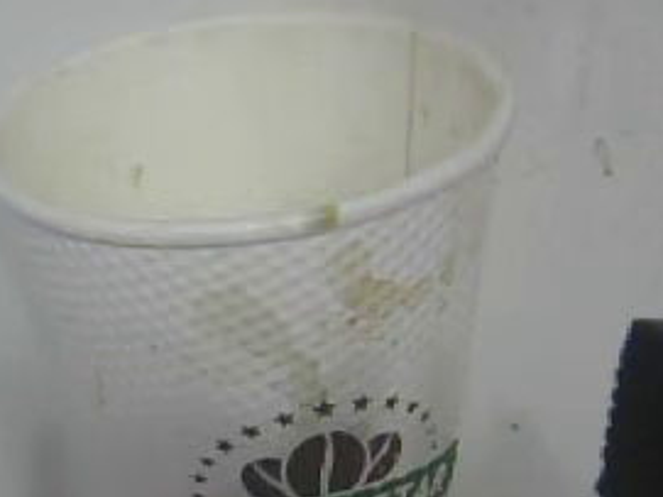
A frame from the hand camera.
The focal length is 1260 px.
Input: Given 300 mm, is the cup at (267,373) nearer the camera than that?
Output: Yes
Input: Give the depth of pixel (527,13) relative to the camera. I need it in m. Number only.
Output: 0.243
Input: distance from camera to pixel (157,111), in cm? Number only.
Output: 23.3
